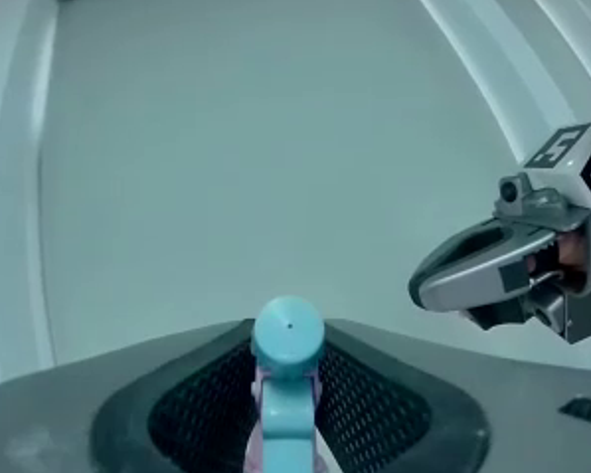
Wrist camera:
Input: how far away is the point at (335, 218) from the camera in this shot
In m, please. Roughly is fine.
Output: 0.77 metres.
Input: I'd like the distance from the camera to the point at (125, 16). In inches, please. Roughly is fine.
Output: 31 inches.
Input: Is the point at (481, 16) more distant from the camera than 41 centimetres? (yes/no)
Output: Yes.
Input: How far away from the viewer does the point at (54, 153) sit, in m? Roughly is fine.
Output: 0.69 metres.
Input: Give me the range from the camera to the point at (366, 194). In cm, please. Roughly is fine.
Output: 79 centimetres.
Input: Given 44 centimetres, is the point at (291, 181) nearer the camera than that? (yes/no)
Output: No.
